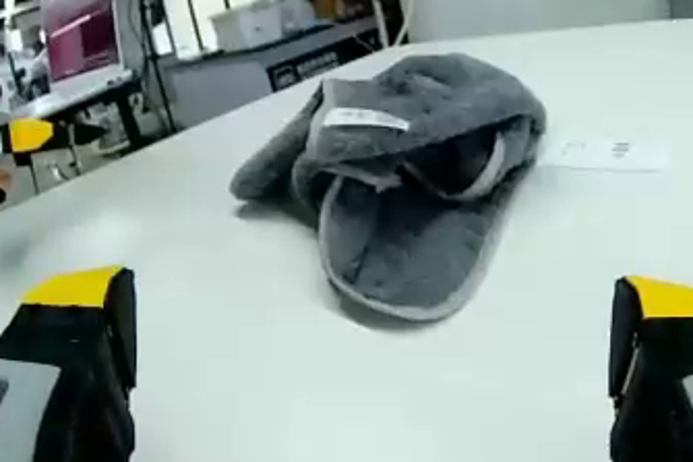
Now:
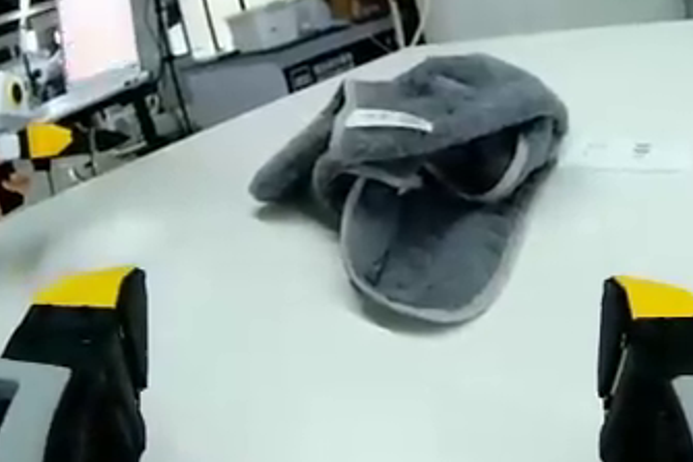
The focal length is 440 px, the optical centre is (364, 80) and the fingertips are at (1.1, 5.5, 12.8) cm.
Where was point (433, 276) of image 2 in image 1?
[411, 274]
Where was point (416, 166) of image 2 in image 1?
[394, 165]
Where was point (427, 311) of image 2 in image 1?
[403, 309]
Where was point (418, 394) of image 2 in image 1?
[395, 391]
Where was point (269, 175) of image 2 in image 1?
[250, 173]
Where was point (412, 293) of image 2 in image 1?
[389, 290]
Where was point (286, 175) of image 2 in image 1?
[266, 173]
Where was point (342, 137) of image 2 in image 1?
[319, 136]
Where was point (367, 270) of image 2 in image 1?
[345, 268]
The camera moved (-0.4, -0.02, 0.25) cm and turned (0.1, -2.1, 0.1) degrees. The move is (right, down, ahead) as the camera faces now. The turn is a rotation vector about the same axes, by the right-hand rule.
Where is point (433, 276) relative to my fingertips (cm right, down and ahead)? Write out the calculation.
In image 1: (411, 274)
Lens distortion: too large to triangulate
Depth ≈ 22.7 cm
Right of the camera ≈ 3.9 cm
Down from the camera ≈ 11.0 cm
From the fingertips = (right, down, depth) − fingertips = (3.9, 11.0, 22.7) − (1.1, 5.5, 12.8) = (2.8, 5.5, 9.9) cm
Would the fingertips close on that exact spot? no
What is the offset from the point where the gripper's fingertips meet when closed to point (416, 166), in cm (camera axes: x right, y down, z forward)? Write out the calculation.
In image 1: (394, 165)
Lens distortion: small
Without the rotation = (394, 165) rotated by (-0.1, 2.1, -0.1) degrees = (410, 166)
Disparity in x = 410 − 416 = -6 px, too small to triangulate
Depth ≈ 30.7 cm
Right of the camera = (x − centre x) × depth / focal length = (416 − 364) × 30.7 / 440 = 3.6 cm
Down from the camera = (y − centre y) × depth / focal length = (166 − 80) × 30.7 / 440 = 6.0 cm
From the fingertips = (right, down, depth) − fingertips = (3.6, 6.0, 30.7) − (1.1, 5.5, 12.8) = (2.5, 0.5, 17.9) cm
Would the fingertips close on that exact spot? no
